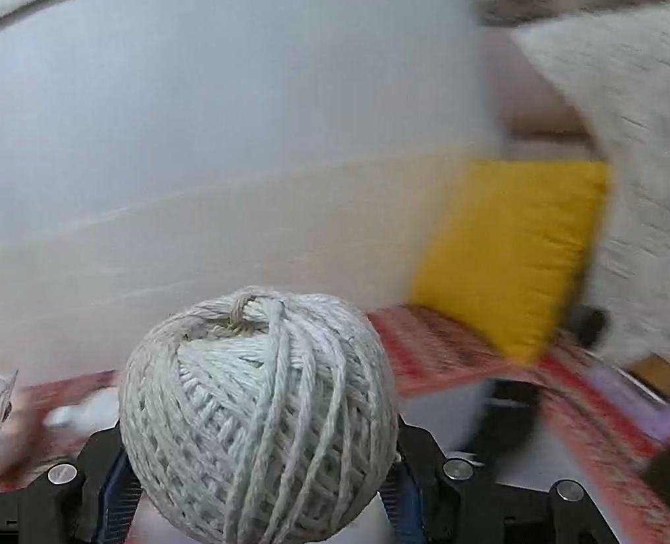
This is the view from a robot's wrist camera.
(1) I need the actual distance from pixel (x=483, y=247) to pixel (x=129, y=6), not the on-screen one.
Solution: About 91.0cm apart.
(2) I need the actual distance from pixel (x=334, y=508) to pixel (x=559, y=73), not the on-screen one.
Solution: About 84.5cm apart.
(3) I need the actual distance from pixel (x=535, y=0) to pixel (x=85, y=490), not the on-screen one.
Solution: About 99.3cm apart.
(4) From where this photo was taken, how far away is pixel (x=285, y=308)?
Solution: It's 8.7cm away.
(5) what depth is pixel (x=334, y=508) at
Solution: It's 7.1cm away.
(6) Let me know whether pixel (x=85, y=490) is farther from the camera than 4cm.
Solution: yes
